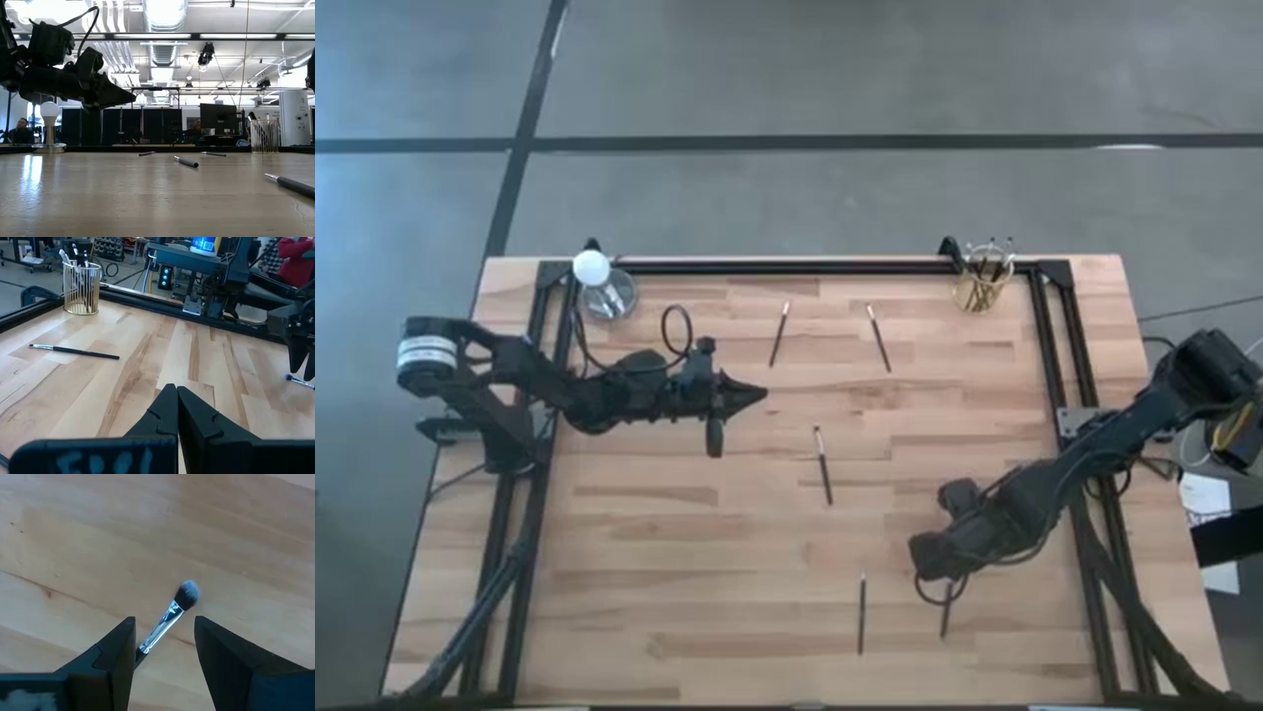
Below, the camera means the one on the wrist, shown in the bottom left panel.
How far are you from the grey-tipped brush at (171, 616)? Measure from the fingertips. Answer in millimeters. Estimated at 17 millimeters.
